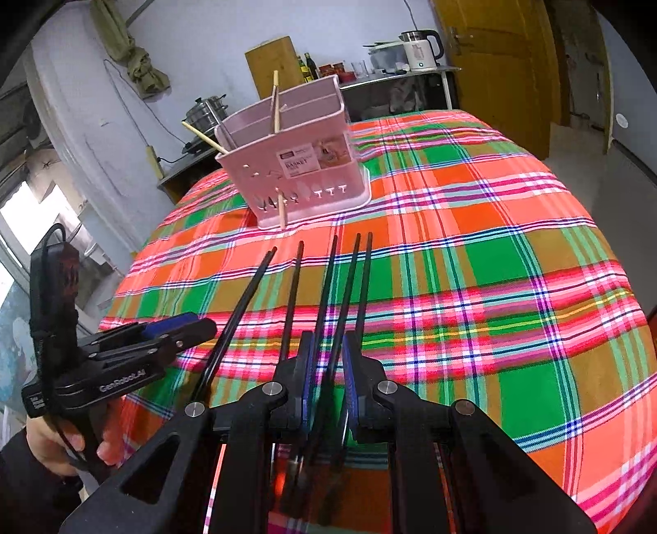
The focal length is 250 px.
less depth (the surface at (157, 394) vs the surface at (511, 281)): The surface at (511, 281)
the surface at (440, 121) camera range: 36.4 cm
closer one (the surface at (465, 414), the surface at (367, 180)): The surface at (465, 414)
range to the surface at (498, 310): 14.1 cm
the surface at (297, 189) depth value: 26.6 cm
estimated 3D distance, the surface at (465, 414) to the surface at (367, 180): 28.9 cm
